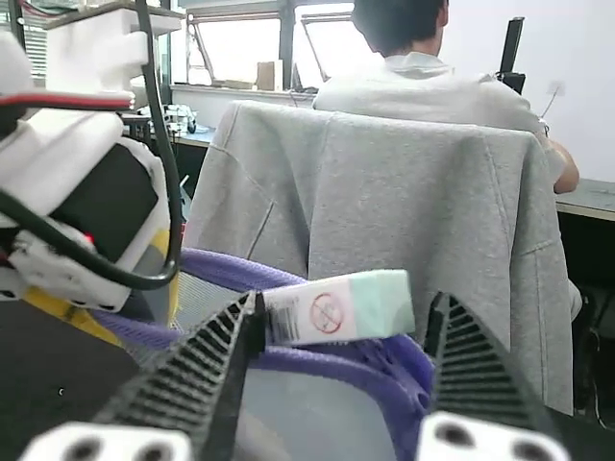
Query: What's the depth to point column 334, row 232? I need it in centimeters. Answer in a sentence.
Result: Measured from the camera, point column 334, row 232 is 56 cm away.
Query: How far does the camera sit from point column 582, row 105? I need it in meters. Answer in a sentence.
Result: The camera sees point column 582, row 105 at a depth of 1.56 m.
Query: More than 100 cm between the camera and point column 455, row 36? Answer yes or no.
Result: Yes
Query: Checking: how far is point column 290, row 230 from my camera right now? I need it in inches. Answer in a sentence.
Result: The distance from the camera to point column 290, row 230 is 25 in.
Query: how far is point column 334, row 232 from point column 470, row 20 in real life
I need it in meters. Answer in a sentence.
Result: The Euclidean distance from point column 470, row 20 to point column 334, row 232 measures 1.60 m.
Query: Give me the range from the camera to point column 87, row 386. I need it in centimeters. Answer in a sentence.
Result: In camera coordinates, point column 87, row 386 has a depth of 35 cm.
